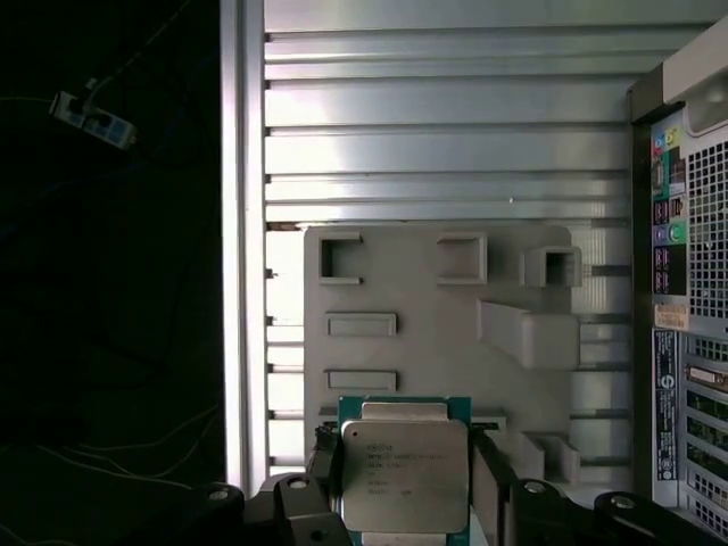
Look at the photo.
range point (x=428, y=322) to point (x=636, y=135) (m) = 0.219
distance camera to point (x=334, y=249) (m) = 0.371
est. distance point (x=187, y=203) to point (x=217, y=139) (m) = 0.188
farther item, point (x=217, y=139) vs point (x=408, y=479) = point (x=217, y=139)
